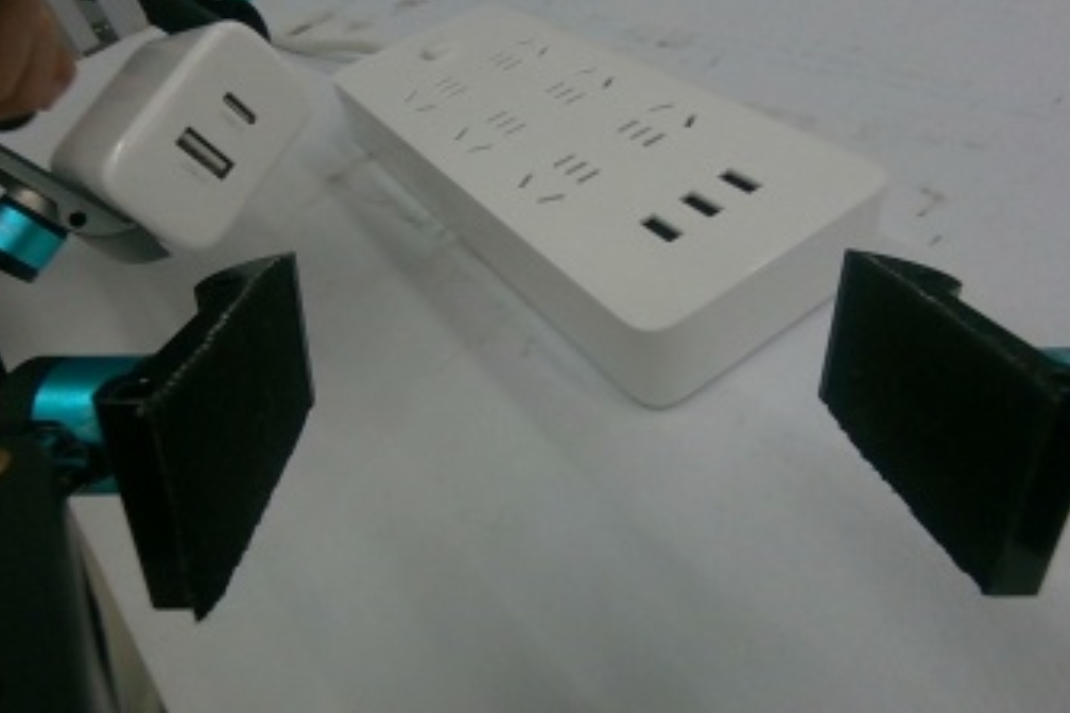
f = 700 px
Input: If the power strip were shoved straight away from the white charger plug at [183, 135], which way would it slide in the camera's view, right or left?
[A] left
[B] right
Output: B
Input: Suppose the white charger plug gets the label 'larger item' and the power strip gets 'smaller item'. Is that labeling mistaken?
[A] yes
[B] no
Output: A
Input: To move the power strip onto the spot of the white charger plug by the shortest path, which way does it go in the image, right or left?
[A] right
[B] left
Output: B
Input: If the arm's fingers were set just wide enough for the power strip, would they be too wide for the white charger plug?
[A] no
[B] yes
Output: B
